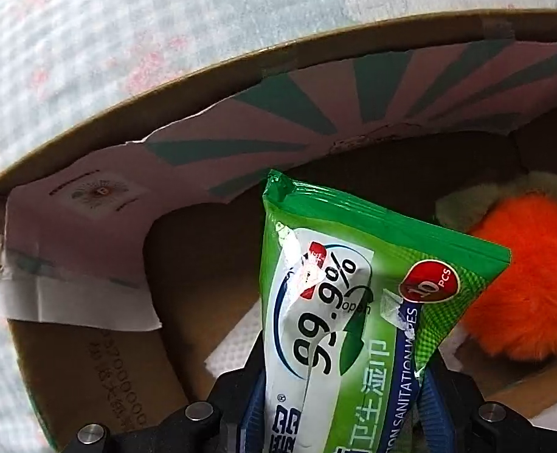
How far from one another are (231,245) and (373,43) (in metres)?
0.115

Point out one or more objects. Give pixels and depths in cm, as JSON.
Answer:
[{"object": "open cardboard box", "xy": [408, 31], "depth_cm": 8.8}, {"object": "orange pom-pom", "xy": [534, 289], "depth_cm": 11.4}]

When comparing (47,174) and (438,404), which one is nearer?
(438,404)

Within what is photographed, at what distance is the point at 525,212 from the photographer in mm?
122

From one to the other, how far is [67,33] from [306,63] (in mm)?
210

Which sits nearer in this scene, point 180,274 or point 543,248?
point 543,248

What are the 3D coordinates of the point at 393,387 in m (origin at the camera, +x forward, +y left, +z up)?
(0.085, -0.028, -0.040)

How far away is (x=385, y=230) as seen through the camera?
9.5cm

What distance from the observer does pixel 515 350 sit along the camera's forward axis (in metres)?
0.123

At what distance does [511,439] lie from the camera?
0.057 m

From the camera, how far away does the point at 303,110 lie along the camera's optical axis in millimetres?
120

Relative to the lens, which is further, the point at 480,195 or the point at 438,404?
the point at 480,195

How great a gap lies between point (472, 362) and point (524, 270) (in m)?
0.068

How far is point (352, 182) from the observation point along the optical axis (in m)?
0.174

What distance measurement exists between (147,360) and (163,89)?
0.384 ft

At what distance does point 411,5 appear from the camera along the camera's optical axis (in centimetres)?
17.9

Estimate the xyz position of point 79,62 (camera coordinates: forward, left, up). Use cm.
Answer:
(20.2, 13.3, 10.5)

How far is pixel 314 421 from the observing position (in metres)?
0.083
